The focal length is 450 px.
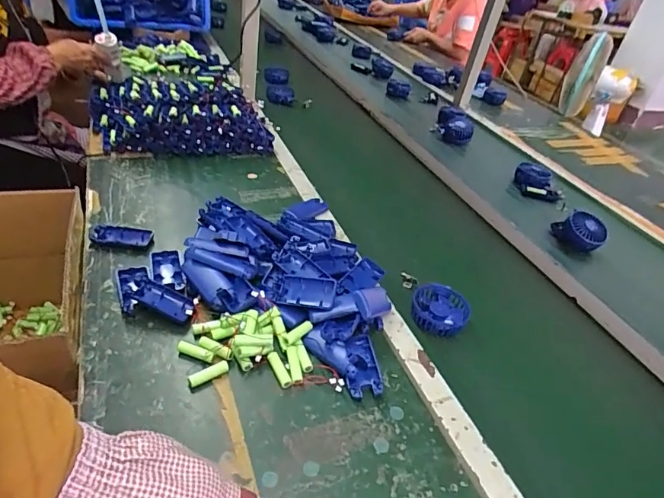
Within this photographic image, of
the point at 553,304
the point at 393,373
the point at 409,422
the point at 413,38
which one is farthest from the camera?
the point at 413,38

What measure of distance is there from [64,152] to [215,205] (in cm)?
58.2

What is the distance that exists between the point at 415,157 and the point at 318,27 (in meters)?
1.281

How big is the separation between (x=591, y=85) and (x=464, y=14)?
0.699 m

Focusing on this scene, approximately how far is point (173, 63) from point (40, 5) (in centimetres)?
120.2

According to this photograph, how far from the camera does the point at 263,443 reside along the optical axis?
1.672ft

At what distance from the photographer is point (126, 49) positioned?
1393 mm

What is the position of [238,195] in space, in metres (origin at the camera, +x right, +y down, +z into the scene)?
(-0.188, -0.108, 0.911)

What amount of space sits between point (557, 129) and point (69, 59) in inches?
59.41

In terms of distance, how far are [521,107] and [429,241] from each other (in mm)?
980

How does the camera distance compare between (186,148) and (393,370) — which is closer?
(393,370)

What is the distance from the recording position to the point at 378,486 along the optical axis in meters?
0.490

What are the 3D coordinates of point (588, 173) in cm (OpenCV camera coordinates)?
(79.0, -23.3, 138.9)

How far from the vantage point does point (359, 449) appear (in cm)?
52.0

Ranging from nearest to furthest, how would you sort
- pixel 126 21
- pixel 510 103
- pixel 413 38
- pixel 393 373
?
1. pixel 393 373
2. pixel 126 21
3. pixel 510 103
4. pixel 413 38

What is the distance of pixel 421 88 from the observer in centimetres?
174.8

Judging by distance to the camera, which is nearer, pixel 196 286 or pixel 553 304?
pixel 196 286

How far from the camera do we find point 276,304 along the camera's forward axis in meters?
0.647

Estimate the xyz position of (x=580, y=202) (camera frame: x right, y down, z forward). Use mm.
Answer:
(629, -119, 1144)

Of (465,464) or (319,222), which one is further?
(319,222)

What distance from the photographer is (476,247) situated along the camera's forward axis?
1.015 meters

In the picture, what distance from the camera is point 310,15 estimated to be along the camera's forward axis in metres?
2.391

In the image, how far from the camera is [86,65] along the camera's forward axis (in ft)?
3.588
